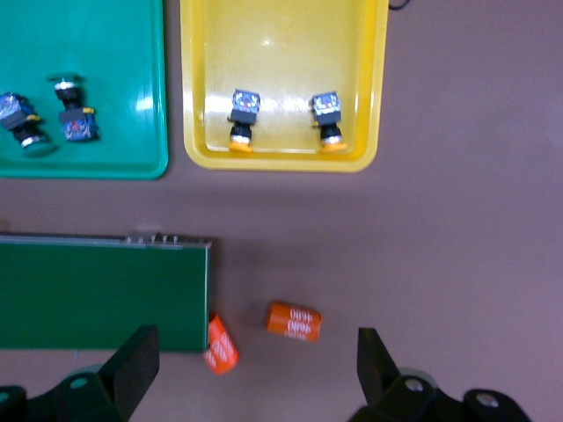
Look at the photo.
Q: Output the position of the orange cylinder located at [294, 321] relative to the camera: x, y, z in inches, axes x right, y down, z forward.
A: (0.6, 6.4, 20.0)
